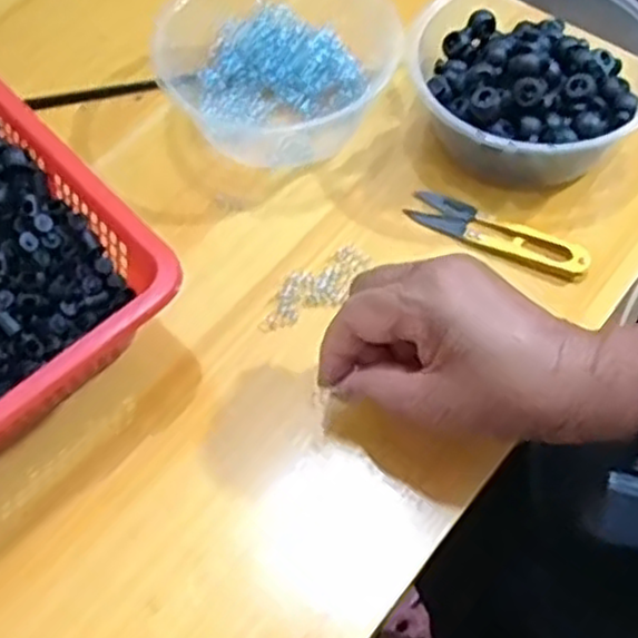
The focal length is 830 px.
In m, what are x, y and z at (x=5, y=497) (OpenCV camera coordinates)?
(-0.153, 0.087, 0.406)

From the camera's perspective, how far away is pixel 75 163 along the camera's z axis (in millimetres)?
414

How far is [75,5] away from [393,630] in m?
0.616

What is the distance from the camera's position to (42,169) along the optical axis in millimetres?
427

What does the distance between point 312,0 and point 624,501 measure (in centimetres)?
35.1

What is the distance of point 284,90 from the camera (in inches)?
20.58

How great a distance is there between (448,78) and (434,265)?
0.576 ft

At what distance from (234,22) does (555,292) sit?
264 millimetres

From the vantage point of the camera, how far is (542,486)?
452mm

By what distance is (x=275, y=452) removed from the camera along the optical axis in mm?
413

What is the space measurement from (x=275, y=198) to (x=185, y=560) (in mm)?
211

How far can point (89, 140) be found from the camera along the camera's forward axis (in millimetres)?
520

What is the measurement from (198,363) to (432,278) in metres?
0.150

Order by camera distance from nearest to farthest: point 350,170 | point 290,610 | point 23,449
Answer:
point 290,610 → point 23,449 → point 350,170

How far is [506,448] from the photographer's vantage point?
356 millimetres

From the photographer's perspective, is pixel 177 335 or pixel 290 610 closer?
pixel 290 610

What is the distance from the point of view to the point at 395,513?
398 millimetres

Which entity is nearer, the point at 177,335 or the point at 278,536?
the point at 278,536

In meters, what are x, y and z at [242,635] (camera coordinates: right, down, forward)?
(-0.034, 0.141, 0.370)

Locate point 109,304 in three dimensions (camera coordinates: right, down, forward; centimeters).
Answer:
(-10.2, -0.7, 40.7)

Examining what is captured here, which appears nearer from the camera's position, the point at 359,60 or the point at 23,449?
the point at 23,449

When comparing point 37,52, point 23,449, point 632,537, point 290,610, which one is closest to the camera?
point 632,537

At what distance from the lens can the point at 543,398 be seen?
0.338m
